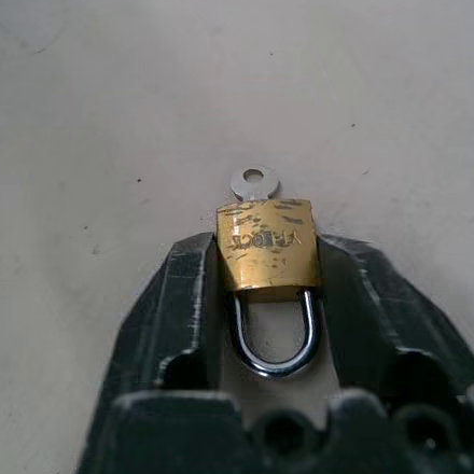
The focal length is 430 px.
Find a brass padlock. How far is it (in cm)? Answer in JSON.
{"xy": [266, 236], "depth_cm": 9.9}
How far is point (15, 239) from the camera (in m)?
0.109
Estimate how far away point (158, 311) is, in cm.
7.4
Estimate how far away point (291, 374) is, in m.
0.090
